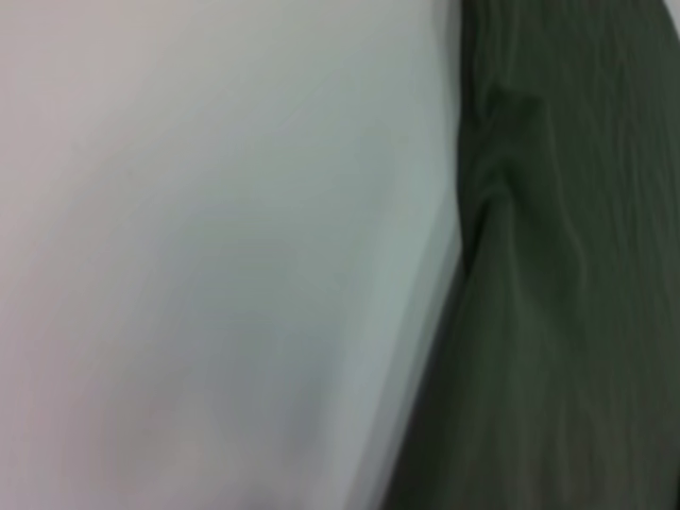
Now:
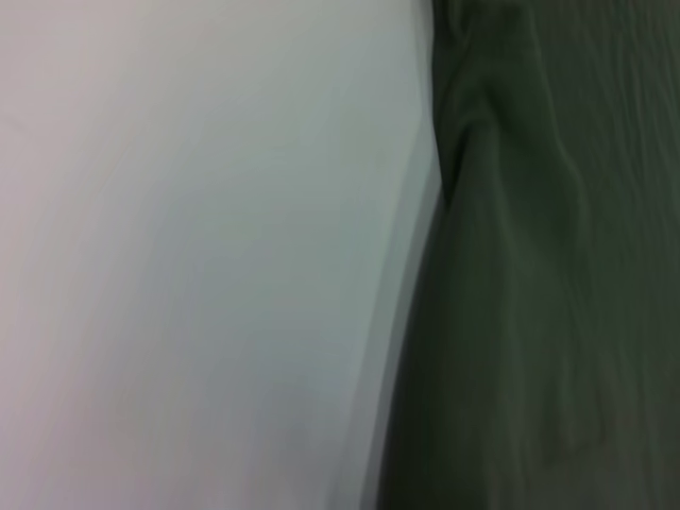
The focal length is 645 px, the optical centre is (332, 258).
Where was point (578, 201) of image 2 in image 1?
[579, 273]
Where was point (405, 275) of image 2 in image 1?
[428, 328]
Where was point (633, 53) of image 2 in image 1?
[633, 141]
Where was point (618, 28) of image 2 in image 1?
[621, 117]
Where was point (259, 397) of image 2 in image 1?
[305, 424]
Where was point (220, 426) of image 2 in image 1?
[273, 445]
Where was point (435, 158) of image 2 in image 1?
[457, 226]
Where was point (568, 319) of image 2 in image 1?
[566, 380]
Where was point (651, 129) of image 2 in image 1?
[647, 211]
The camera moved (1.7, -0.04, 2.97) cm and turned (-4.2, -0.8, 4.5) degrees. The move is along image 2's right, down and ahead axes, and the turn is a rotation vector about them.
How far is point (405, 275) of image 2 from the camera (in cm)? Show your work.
Same point in image 1: (428, 328)
Lens distortion: small
Without the rotation = (428, 328) rotated by (4.2, 0.8, -4.5) degrees = (440, 273)
Shift in x = 440 - 405 = 35 px
Pixels from centre = 440 - 332 = 108 px
Depth = (focal length * move right - pixels from centre * move ahead) / shift = (645 * 1.7 - 108 * 2.97) / 35 = (1096.5 - 320.76) / 35 = 775.74 / 35 = 22.2 cm
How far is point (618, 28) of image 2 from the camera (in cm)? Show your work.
Same point in image 1: (621, 117)
Lens distortion: small
Without the rotation = (621, 117) rotated by (4.2, 0.8, -4.5) degrees = (624, 42)
Shift in y = 42 - 28 = 14 px
Pixels from centre = 42 - 258 = -216 px
Depth = (focal length * move down - pixels from centre * move ahead) / shift = (645 * (-0.04) - (-216) * 2.97) / 14 = (-25.8 - (-641.52)) / 14 = 615.72 / 14 = 44.0 cm
